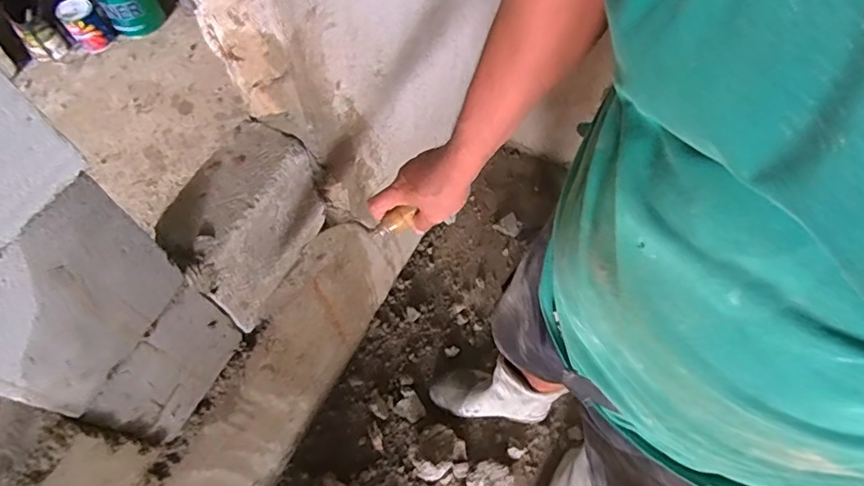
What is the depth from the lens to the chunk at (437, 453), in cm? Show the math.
Edges: (455, 433), (414, 476)
True size across the view ≈ 13.3 cm
Size in pixels = √((455 - 414)² + (476 - 433)²) = 59 px
Focal length ≈ 510 px
Distance from the camera = focal length × true size / size in pixels = 510 × 13.3 / 59 = 115.0 cm
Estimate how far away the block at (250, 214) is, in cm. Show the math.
Edges: (305, 147), (189, 284)
True size across the view ≈ 24.5 cm
Size in pixels = √((305 - 189)² + (284 - 147)²) = 180 px
Distance from the camera = focal length × true size / size in pixels = 510 × 24.5 / 180 = 69.4 cm
